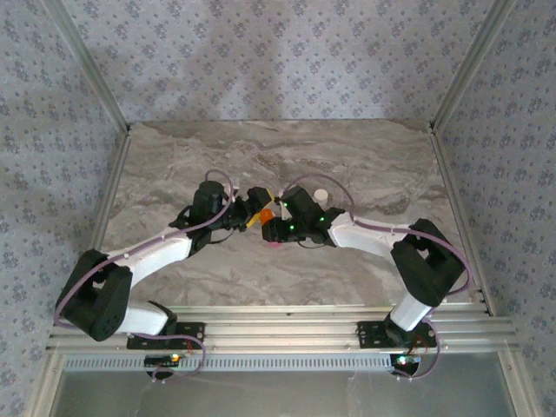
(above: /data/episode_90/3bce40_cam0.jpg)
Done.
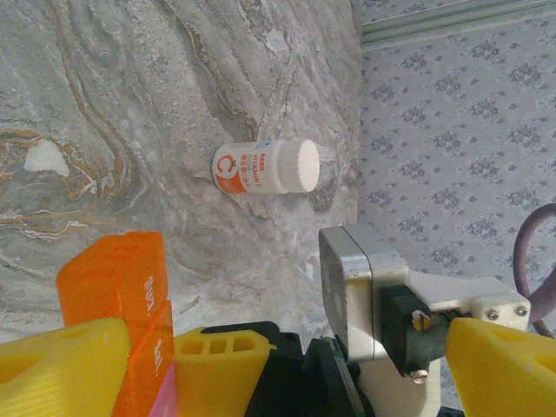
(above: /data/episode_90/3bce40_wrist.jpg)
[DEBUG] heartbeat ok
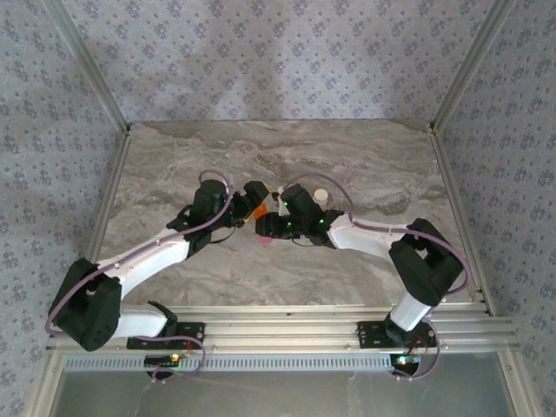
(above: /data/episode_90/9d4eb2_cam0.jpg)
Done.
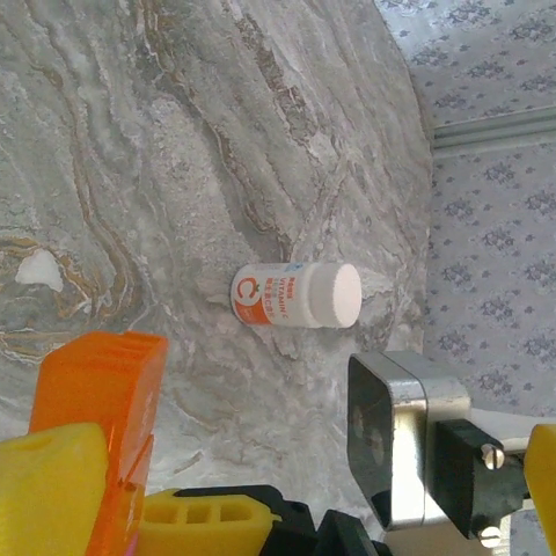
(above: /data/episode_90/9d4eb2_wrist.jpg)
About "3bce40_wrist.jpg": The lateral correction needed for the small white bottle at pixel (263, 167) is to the left.
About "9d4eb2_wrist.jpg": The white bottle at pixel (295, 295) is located 20 centimetres from the end effector's fingertips.
